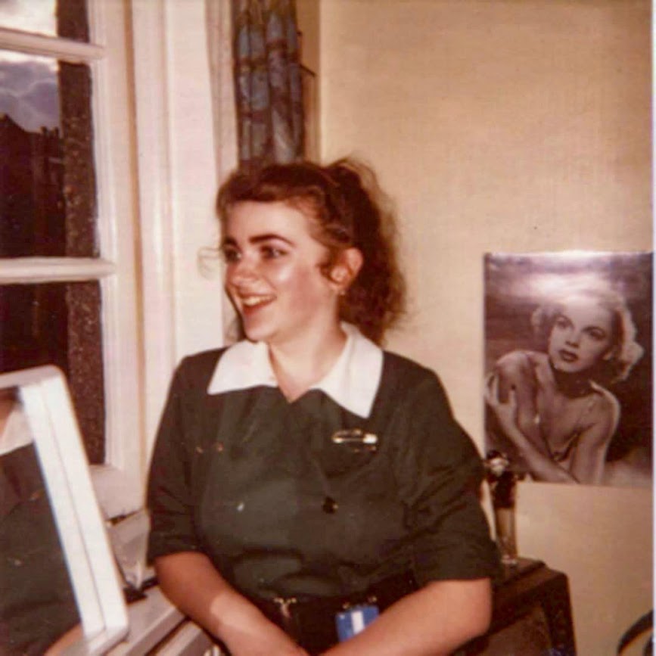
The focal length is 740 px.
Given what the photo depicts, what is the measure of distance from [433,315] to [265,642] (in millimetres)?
1171

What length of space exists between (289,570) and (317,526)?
8 centimetres

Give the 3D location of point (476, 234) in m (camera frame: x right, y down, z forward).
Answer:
(0.41, -0.26, 2.03)

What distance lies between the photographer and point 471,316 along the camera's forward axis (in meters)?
2.06

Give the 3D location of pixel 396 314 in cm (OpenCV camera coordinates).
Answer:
(19, -4, 201)

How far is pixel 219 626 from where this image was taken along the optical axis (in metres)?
1.14

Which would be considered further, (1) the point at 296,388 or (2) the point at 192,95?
(2) the point at 192,95

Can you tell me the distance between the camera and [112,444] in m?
1.57

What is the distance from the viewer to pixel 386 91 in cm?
206

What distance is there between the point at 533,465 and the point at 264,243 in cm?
120

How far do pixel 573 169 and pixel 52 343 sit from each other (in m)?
1.36

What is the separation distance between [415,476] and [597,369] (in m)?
1.03

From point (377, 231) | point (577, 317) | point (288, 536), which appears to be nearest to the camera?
point (288, 536)

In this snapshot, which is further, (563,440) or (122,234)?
(563,440)

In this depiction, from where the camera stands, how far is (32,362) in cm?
140

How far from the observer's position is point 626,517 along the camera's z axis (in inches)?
78.7

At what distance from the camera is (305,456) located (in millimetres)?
1177

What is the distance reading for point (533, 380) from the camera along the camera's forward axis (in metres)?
2.02

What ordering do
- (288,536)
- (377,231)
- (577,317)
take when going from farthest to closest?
(577,317) → (377,231) → (288,536)

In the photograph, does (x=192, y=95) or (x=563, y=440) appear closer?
(x=192, y=95)

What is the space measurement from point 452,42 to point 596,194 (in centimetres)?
56

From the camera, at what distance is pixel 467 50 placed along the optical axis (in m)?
2.00

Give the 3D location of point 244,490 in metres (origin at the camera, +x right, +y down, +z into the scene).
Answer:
(-0.13, 0.26, 1.17)
